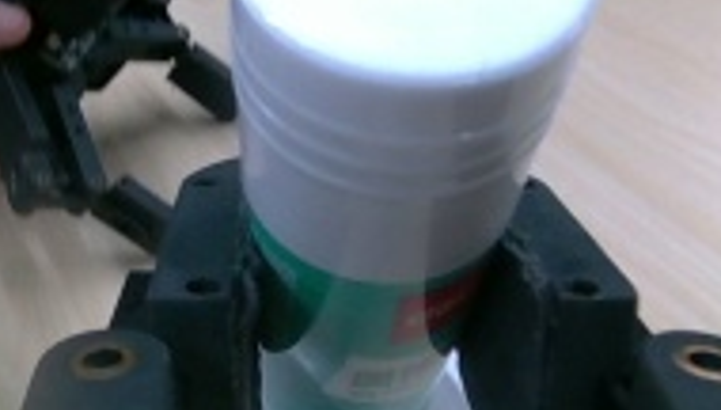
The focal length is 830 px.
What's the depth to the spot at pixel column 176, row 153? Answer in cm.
~39.4 cm
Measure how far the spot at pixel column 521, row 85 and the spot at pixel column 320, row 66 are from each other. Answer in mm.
~15 mm
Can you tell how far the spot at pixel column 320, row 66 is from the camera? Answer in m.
~0.058 m
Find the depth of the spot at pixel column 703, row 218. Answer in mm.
~341 mm
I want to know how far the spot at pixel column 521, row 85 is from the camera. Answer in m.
~0.060 m
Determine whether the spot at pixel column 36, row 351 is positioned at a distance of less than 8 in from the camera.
no
